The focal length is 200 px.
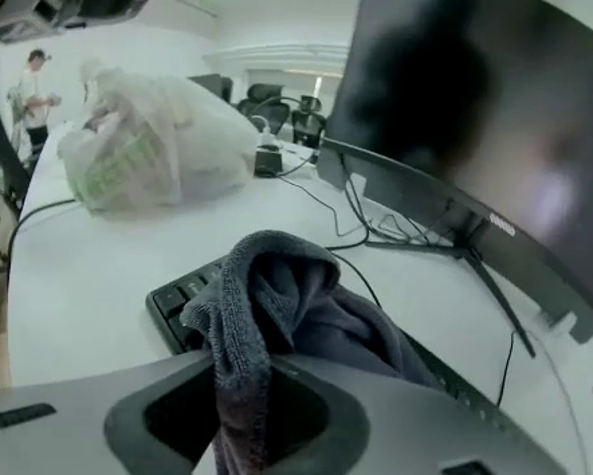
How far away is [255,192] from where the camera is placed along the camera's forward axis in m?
0.37

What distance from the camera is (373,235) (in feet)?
1.12

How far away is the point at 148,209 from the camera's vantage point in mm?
229

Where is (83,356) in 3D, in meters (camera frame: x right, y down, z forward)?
(-0.133, 0.079, 0.072)

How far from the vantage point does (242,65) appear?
10.975 feet

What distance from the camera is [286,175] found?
506mm

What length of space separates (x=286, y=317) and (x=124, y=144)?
26.2 cm

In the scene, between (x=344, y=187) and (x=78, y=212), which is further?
(x=344, y=187)

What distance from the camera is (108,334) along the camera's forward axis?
3.61 inches

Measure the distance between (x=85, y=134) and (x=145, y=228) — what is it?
147mm

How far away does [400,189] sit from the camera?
0.42m

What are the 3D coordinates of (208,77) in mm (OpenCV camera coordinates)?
(-269, -563, 553)

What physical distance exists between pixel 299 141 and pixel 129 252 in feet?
9.49

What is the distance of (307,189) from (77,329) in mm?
443

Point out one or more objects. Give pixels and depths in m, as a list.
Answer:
- bench (82,263): 0.125 m
- keyboard (172,299): 0.121 m

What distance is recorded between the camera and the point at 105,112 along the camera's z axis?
0.16 m

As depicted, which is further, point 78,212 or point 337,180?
point 337,180

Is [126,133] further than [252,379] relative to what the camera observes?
Yes
